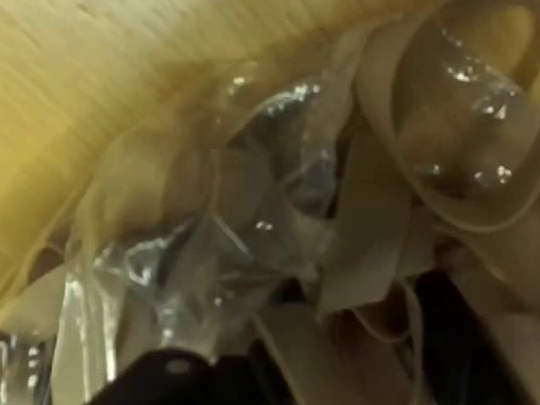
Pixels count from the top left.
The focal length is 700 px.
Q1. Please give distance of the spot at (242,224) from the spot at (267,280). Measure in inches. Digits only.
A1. 0.5

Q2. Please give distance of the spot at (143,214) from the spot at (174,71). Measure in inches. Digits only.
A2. 1.4

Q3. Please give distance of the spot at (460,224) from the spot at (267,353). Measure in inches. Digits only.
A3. 1.7

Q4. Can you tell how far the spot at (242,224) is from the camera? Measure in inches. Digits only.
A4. 5.3

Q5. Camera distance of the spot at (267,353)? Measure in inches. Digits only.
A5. 4.8

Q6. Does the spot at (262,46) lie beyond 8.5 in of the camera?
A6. Nope

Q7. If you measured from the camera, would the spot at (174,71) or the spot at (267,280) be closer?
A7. spot at (267,280)

